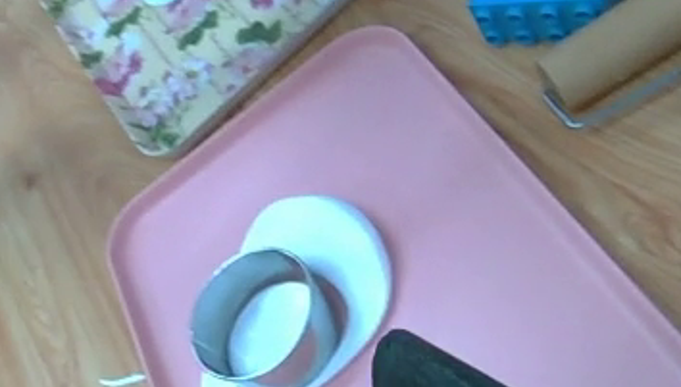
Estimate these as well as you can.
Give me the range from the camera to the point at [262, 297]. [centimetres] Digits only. 44.3
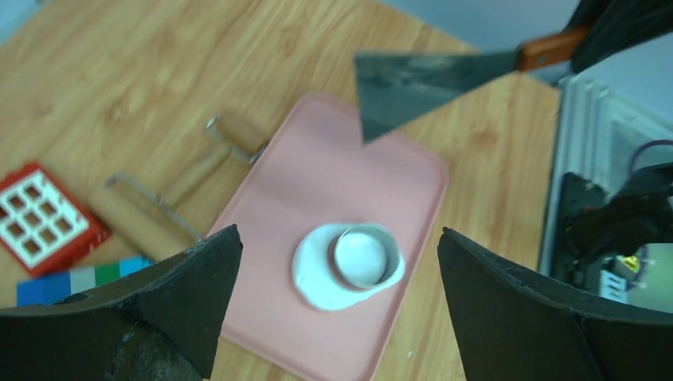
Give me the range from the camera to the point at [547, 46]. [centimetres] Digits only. 23.7
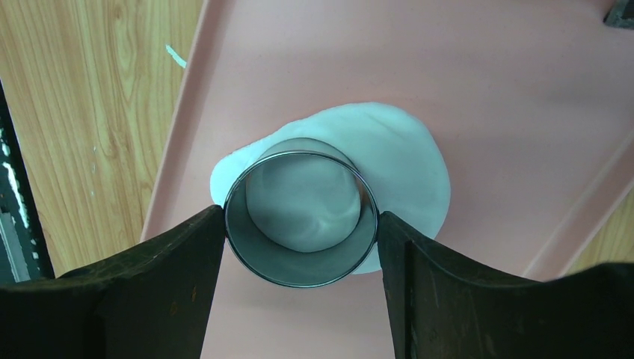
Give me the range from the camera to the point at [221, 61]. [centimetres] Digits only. 16.3
